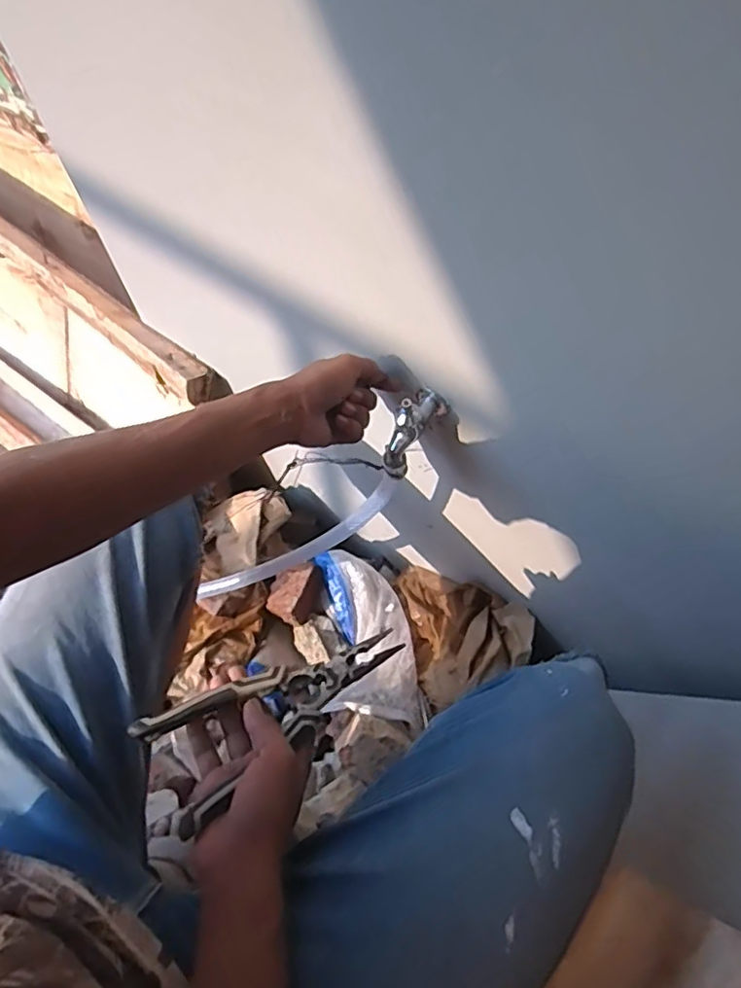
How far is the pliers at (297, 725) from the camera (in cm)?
47.0
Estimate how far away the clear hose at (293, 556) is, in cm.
71.0
